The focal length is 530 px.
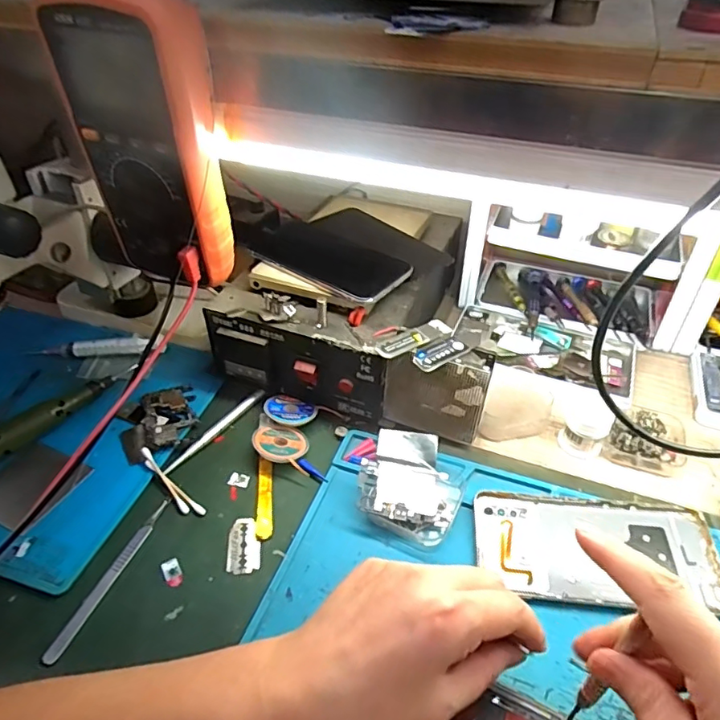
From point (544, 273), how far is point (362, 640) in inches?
18.86

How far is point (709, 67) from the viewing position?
0.771ft

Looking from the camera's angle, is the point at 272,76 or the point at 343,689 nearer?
the point at 343,689

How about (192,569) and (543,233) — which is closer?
(192,569)

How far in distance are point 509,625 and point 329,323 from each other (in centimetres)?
25.2

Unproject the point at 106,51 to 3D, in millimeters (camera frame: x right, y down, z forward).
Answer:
(-181, -220, 377)

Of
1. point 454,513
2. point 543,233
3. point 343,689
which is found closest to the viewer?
point 343,689

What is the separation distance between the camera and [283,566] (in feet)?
1.182

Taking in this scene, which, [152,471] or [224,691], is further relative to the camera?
[152,471]

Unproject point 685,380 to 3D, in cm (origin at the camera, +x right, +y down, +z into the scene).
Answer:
(31.5, 2.0, 51.1)

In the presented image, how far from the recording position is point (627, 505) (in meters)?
0.386

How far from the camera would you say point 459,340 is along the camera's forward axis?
1.333ft

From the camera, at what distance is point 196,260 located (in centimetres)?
36.1

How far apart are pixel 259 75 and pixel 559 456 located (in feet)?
1.200

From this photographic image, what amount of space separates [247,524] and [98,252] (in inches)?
10.44

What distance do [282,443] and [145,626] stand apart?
0.517ft

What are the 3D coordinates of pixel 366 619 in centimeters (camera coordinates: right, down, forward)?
(0.3, 12.6, 25.6)

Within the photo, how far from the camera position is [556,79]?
26.2 cm

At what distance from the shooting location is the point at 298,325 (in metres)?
0.432

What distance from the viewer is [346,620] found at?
0.849 ft

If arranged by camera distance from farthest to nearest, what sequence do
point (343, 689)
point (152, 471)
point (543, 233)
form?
point (543, 233) → point (152, 471) → point (343, 689)

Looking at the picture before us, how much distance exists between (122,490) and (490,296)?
1.375ft

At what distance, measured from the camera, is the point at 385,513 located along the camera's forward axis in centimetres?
37.7
